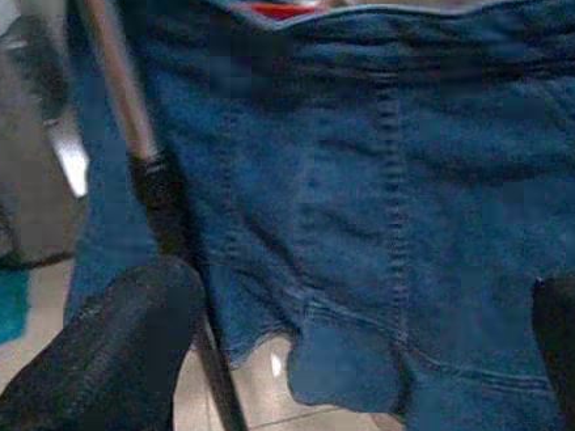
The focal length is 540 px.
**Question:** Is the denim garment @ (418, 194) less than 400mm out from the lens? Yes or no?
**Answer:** yes

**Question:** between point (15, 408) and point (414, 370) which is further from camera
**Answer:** point (414, 370)

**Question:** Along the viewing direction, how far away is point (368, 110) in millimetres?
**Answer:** 261mm

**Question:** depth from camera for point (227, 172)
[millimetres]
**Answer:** 328mm

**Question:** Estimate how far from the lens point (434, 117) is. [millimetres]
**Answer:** 248mm

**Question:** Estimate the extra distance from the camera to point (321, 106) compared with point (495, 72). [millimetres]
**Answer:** 53mm

